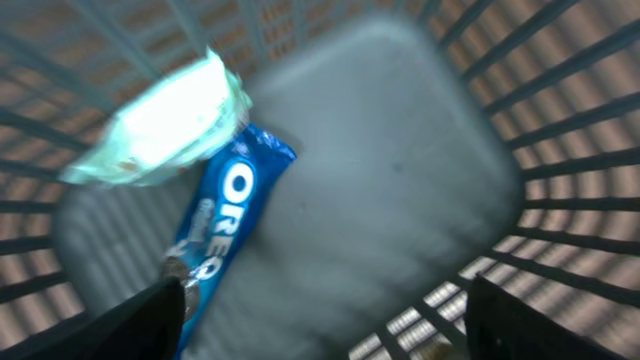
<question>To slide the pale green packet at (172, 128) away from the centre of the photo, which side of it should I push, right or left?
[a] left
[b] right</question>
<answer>b</answer>
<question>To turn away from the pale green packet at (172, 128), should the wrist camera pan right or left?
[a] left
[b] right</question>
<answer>b</answer>
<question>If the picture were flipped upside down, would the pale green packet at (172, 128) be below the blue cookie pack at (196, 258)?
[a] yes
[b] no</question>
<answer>a</answer>
